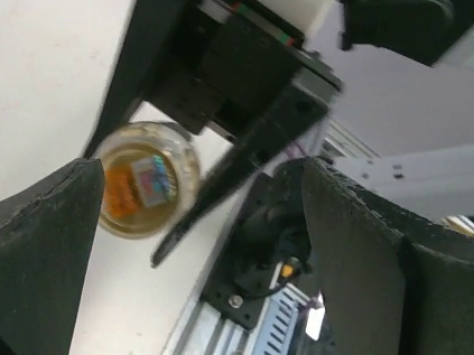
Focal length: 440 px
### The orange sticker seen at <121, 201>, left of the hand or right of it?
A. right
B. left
B

